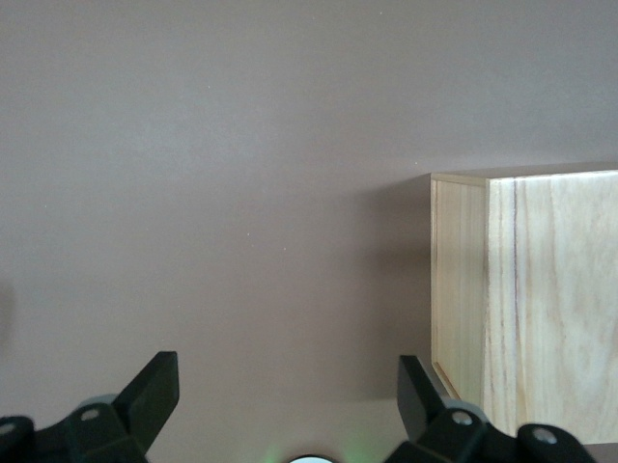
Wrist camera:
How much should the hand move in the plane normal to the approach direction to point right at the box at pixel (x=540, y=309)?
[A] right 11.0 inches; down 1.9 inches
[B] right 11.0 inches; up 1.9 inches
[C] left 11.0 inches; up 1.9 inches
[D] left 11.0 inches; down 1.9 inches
[A]
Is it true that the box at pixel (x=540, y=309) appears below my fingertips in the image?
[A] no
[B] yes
[A]
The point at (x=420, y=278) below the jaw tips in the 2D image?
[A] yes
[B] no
[B]
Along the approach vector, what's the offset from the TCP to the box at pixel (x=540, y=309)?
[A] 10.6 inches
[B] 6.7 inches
[A]
